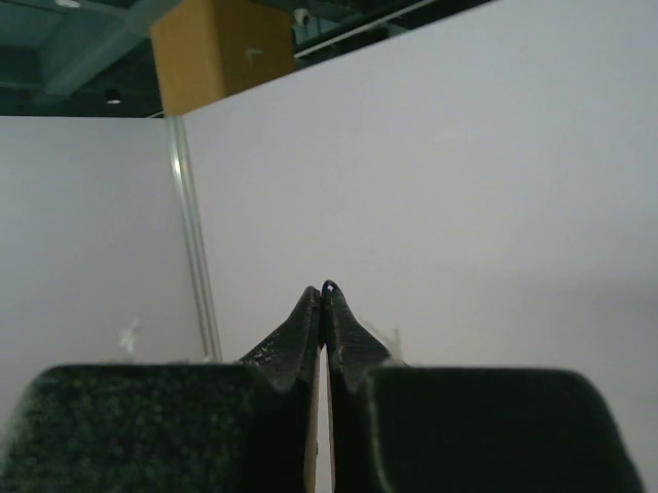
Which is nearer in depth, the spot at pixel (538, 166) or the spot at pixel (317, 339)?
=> the spot at pixel (317, 339)
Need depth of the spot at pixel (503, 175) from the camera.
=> 0.492 meters
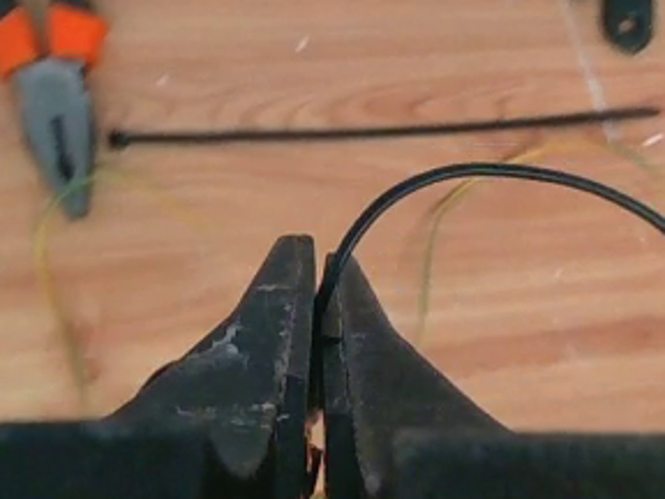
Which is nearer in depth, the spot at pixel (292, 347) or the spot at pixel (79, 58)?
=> the spot at pixel (292, 347)
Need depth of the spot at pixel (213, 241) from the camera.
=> 0.378 meters
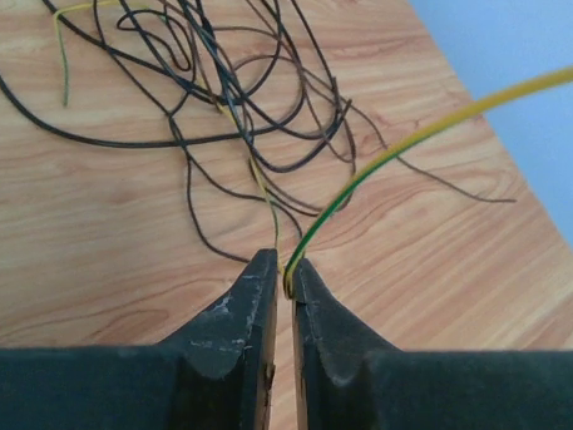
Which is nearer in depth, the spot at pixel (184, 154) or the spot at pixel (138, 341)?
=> the spot at pixel (138, 341)
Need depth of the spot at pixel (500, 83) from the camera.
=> 0.476 meters
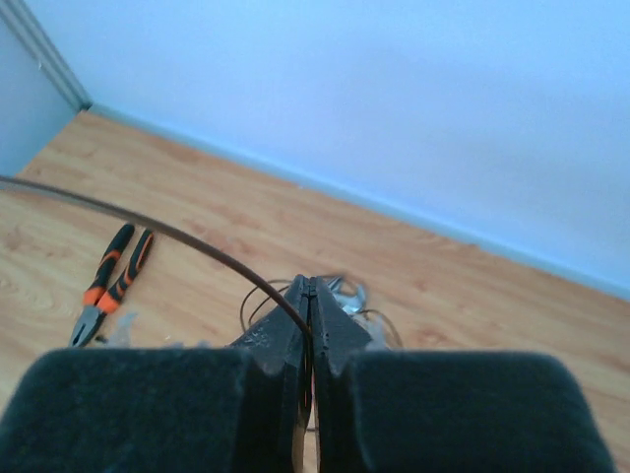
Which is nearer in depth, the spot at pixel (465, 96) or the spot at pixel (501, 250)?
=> the spot at pixel (465, 96)
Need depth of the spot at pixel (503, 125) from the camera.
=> 0.394 meters
